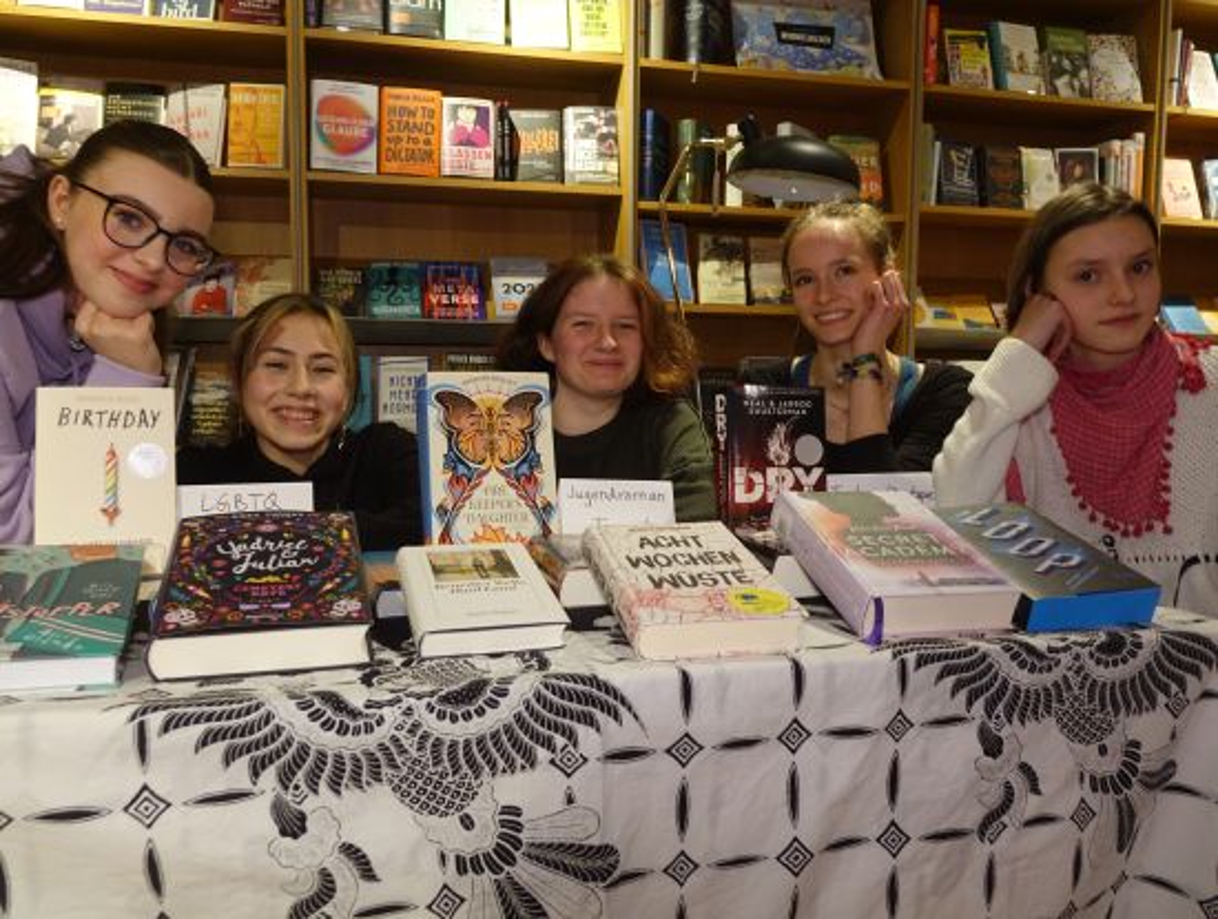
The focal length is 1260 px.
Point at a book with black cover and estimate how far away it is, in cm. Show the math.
Location: (1055, 570)
Edge pixels: (940, 508), (1148, 621)
Apparent span = √((1148 - 940)² + (621 - 508)²) = 237 px
Physical span ≈ 18.6 cm
Distance = focal length · physical span / apparent span = 1260 · 18.6 / 237 = 98.9 cm
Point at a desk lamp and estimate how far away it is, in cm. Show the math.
Location: (765, 176)
Edge pixels: (658, 209), (842, 151)
Apparent span = √((842 - 658)² + (209 - 151)²) = 193 px
Physical span ≈ 23.9 cm
Distance = focal length · physical span / apparent span = 1260 · 23.9 / 193 = 156.0 cm
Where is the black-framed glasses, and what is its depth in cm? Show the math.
Location: (147, 231)
Edge pixels: (71, 182), (209, 264)
Apparent span = √((209 - 71)² + (264 - 182)²) = 161 px
Physical span ≈ 16.7 cm
Distance = focal length · physical span / apparent span = 1260 · 16.7 / 161 = 130.7 cm
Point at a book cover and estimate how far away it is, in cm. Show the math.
Location: (893, 565)
Edge pixels: (773, 510), (1010, 618)
Apparent span = √((1010 - 773)² + (618 - 510)²) = 260 px
Physical span ≈ 20.3 cm
Distance = focal length · physical span / apparent span = 1260 · 20.3 / 260 = 98.4 cm
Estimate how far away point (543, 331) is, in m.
1.704
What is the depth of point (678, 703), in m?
0.885
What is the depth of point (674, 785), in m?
0.891
